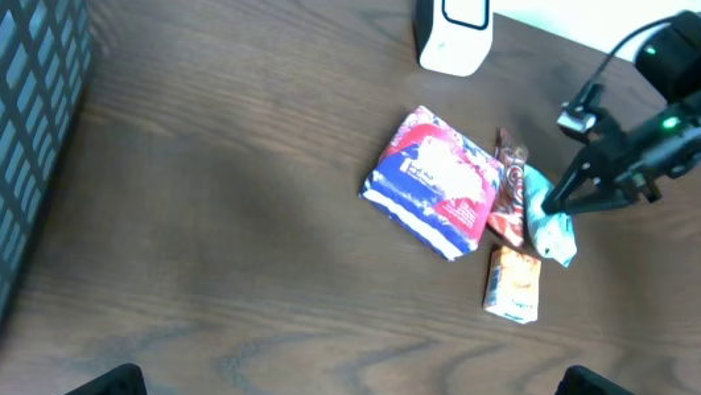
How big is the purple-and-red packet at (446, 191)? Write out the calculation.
True span: about 13.8 cm
Opposite edges: (387, 148), (487, 220)
Span in the image = sqrt((487 - 387)^2 + (220 - 148)^2) = 123 px
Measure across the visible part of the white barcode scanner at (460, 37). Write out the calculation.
True span: about 9.5 cm
Opposite edges: (416, 37), (491, 37)
Span in the image = 491 - 416 = 75 px
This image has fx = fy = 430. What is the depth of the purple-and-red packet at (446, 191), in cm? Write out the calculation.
Depth = focal length * true span / span in the image = 430 * 13.8 / 123 = 48.2 cm
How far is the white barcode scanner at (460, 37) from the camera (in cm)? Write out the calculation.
Depth = focal length * true span / span in the image = 430 * 9.5 / 75 = 54.5 cm
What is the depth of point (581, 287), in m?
0.55
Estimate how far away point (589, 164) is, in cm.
44.7
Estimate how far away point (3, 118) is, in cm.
25.0
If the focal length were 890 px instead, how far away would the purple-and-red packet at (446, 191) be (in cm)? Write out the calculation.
Depth = focal length * true span / span in the image = 890 * 13.8 / 123 = 99.9 cm
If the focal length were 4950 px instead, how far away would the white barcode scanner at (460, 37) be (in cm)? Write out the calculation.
Depth = focal length * true span / span in the image = 4950 * 9.5 / 75 = 627.0 cm
